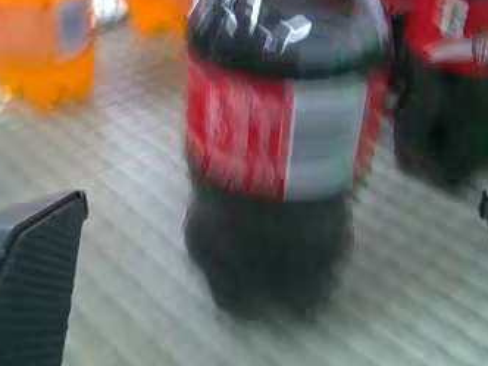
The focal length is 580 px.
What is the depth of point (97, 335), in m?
0.213
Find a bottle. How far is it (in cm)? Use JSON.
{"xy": [288, 31], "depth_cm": 16.6}
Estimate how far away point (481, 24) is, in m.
0.233
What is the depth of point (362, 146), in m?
0.194
